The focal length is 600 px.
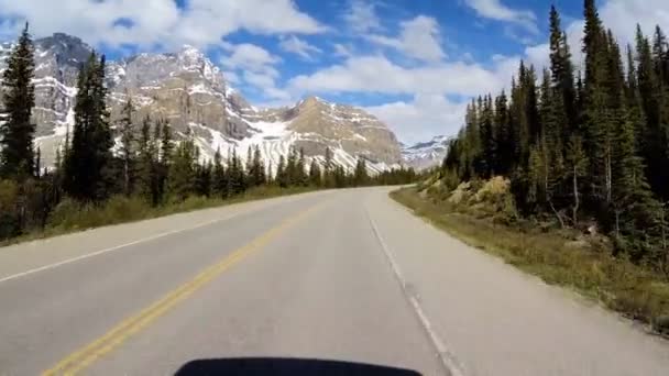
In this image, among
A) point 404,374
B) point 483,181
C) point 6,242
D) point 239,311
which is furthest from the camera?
point 483,181

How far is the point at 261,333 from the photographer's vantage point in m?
6.74

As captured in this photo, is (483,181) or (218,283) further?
(483,181)

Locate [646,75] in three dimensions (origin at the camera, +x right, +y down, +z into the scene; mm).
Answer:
(37164, -13437, 71125)

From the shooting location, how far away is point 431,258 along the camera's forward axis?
14203 millimetres

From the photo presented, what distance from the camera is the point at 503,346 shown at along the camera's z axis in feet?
20.9

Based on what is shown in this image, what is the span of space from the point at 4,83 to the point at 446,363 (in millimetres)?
51334

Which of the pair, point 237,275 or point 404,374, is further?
point 237,275

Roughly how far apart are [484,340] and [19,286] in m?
7.34

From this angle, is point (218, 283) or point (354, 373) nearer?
point (354, 373)

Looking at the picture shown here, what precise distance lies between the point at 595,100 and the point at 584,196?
28.4ft

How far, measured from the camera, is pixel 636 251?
1179 inches

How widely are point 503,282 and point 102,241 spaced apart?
11298mm

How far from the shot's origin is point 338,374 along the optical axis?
532 cm

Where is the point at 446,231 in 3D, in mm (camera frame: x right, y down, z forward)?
(4335, 1687, 23172)

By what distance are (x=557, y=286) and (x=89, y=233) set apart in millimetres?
14741

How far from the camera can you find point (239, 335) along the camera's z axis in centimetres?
661

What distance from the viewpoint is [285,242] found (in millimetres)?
17359

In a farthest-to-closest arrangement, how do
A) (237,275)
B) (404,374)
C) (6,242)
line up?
(6,242), (237,275), (404,374)

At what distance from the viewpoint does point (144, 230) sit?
68.0 feet

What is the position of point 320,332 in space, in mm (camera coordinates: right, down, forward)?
(-157, 1656, 6832)

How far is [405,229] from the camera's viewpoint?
2333cm

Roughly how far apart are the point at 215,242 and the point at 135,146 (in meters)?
67.2
